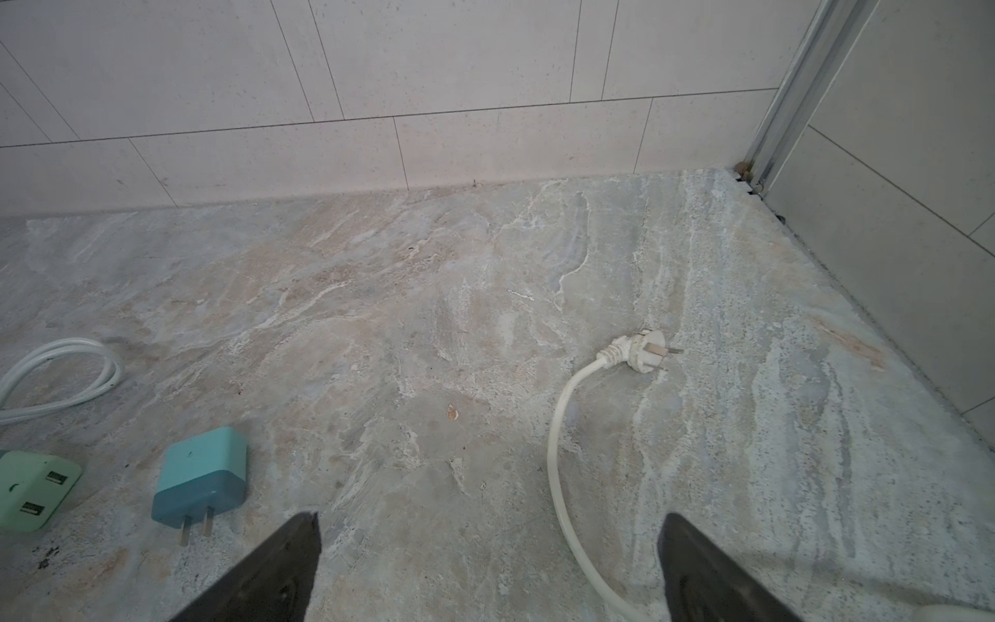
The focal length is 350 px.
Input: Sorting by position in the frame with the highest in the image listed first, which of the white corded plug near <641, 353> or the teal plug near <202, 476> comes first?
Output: The white corded plug.
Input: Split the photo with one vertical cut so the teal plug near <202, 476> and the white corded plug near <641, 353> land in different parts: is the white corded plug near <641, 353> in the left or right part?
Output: Right.
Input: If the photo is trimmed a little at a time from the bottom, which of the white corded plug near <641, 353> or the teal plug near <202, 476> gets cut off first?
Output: The teal plug.
